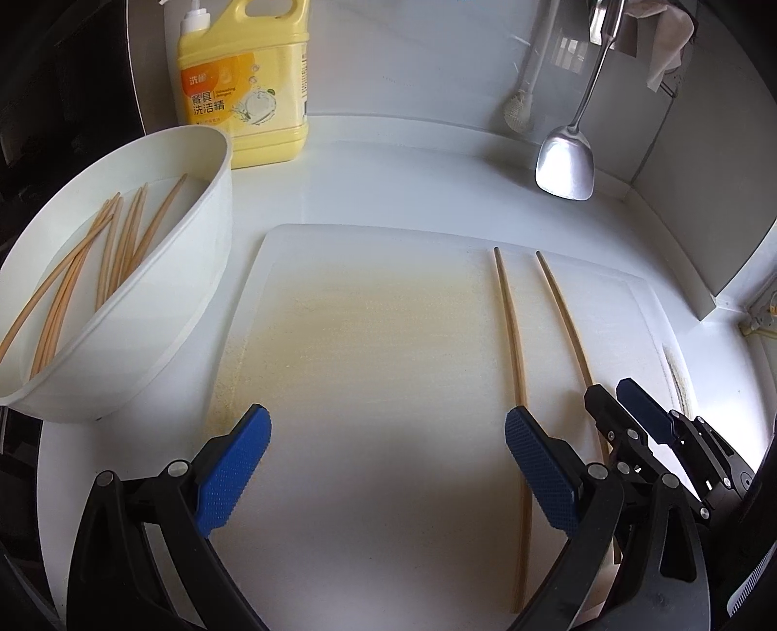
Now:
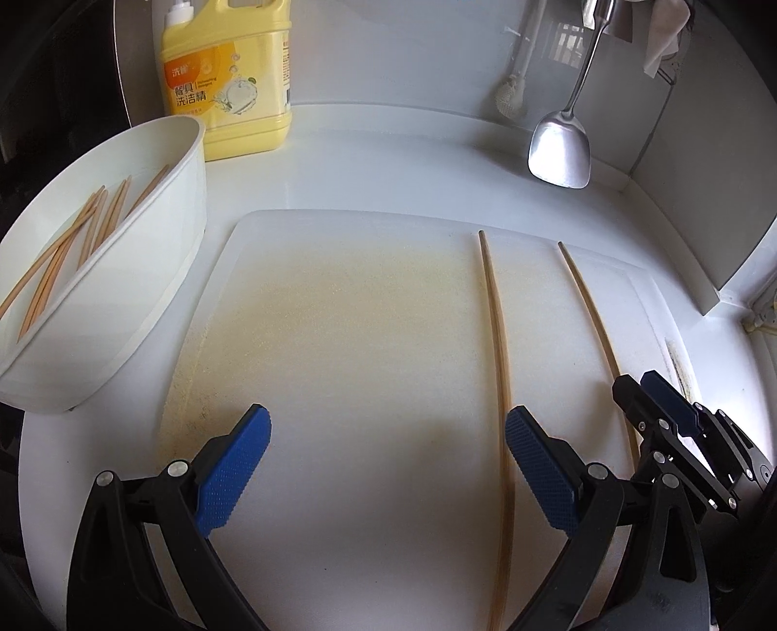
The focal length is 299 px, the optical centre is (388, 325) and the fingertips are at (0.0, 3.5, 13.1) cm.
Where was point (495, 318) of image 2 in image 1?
[512, 330]
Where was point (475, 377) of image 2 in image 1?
[493, 384]
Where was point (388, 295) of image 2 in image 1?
[415, 310]
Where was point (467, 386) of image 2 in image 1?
[487, 392]
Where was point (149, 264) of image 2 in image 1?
[187, 279]
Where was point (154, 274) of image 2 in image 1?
[190, 288]
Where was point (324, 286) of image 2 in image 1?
[356, 301]
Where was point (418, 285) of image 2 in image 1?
[442, 300]
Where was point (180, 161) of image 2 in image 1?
[215, 177]
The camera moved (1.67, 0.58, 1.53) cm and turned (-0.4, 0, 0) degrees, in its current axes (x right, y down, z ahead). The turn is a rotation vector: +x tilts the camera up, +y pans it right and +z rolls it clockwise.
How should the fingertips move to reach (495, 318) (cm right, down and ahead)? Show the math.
In image 1: (512, 330)
Lens distortion: too large to triangulate
Estimated depth ≈ 16.0 cm
Right of the camera ≈ 6.0 cm
Down from the camera ≈ -0.4 cm
Offset = (right, down, depth) − fingertips = (6.0, -0.4, 16.0) − (0.0, 3.5, 13.1) = (6.0, -3.9, 2.9) cm
Between the fingers? no
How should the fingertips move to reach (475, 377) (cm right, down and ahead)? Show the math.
In image 1: (493, 384)
Lens distortion: too large to triangulate
Estimated depth ≈ 14.0 cm
Right of the camera = (x − centre x) × depth / focal length = (475 − 388) × 14.0 / 299 = 4.1 cm
Down from the camera = (y − centre y) × depth / focal length = (377 − 325) × 14.0 / 299 = 2.4 cm
Offset = (right, down, depth) − fingertips = (4.1, 2.4, 14.0) − (0.0, 3.5, 13.1) = (4.1, -1.1, 0.9) cm
Between the fingers? maybe
